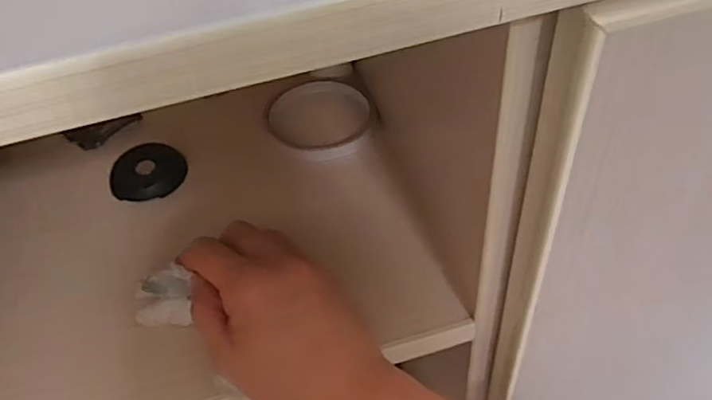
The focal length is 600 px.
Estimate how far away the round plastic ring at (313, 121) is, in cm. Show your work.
Endpoints: (264, 119), (375, 119)
True span ≈ 8.4 cm
Span in pixels = 375 - 264 = 111 px
Depth = focal length * true span / span in pixels = 600 * 8.4 / 111 = 45.4 cm
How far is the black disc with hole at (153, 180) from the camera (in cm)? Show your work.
Endpoints: (109, 173), (188, 173)
True span ≈ 5.8 cm
Span in pixels = 188 - 109 = 79 px
Depth = focal length * true span / span in pixels = 600 * 5.8 / 79 = 44.1 cm
